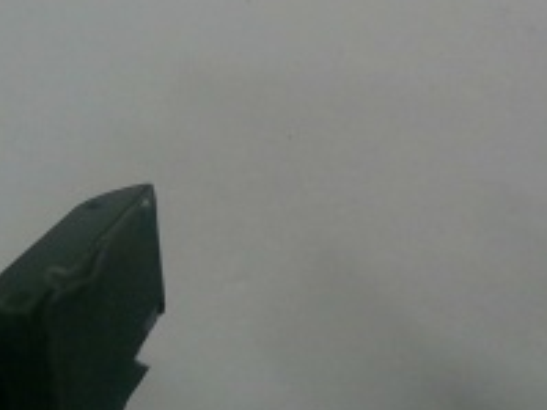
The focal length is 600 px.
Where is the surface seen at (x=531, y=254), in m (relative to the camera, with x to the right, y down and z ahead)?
(0.065, 0.013, 0.145)

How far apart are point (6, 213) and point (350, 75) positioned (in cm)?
9.9

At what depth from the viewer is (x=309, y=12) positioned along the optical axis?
7.49 inches

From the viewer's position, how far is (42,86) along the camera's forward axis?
0.574 feet

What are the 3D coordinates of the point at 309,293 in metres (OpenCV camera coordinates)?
(0.009, 0.021, 0.142)

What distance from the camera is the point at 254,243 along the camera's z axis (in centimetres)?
14.9

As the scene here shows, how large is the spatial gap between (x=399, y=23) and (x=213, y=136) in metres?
0.073

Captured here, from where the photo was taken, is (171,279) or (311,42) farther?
(311,42)

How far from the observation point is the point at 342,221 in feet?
0.496

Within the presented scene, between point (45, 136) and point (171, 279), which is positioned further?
point (45, 136)

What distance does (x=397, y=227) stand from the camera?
0.150 m

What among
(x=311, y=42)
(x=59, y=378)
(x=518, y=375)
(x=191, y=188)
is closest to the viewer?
(x=59, y=378)

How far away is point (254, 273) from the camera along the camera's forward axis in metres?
0.145

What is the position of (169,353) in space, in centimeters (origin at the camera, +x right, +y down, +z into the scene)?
(-2.2, 3.3, 13.6)

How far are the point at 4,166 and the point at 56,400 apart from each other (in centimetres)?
10.8

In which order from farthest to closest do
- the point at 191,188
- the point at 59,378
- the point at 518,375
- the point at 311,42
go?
the point at 311,42, the point at 191,188, the point at 518,375, the point at 59,378

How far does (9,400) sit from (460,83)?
14.7 centimetres

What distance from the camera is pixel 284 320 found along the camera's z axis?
0.139m

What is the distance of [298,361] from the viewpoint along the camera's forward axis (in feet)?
0.439

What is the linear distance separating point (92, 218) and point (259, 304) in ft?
0.204

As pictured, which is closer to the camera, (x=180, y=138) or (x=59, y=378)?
(x=59, y=378)

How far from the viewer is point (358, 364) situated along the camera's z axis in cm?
13.3

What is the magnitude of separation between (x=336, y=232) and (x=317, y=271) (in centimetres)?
1.2
